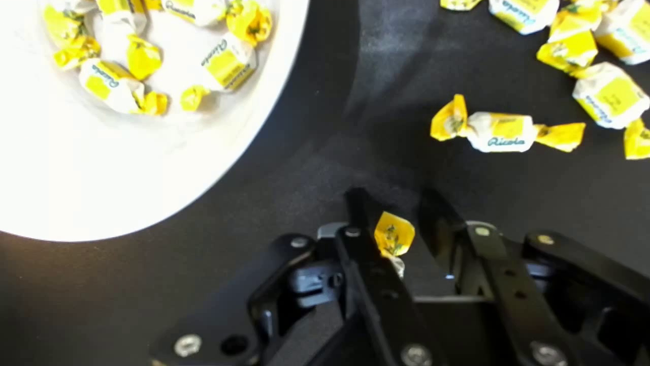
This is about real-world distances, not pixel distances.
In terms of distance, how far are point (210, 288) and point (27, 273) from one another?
19.3 cm

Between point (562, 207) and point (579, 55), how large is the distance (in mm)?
64

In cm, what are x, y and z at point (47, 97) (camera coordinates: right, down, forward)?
(-11.8, -3.6, 15.8)

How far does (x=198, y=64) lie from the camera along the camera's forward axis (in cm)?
16.3

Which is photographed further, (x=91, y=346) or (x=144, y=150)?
(x=91, y=346)

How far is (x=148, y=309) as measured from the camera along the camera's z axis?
0.212 m

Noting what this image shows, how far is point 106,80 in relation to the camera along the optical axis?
0.520ft

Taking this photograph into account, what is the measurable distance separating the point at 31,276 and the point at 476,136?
0.256 meters

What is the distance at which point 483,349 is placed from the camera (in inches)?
3.18

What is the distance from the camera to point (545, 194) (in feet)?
0.536

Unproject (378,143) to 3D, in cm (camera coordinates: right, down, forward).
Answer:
(2.3, -1.8, 17.0)

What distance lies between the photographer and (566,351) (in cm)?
7.0

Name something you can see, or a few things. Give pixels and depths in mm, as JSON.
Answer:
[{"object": "round white bowl", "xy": [153, 203], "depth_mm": 112}, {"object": "black desk", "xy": [305, 162], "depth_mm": 178}]

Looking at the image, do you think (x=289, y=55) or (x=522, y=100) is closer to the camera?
(x=289, y=55)

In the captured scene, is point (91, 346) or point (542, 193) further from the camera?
point (91, 346)

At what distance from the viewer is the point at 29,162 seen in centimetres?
13.7

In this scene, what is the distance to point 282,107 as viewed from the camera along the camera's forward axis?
17.3cm

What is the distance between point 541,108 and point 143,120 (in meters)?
0.173
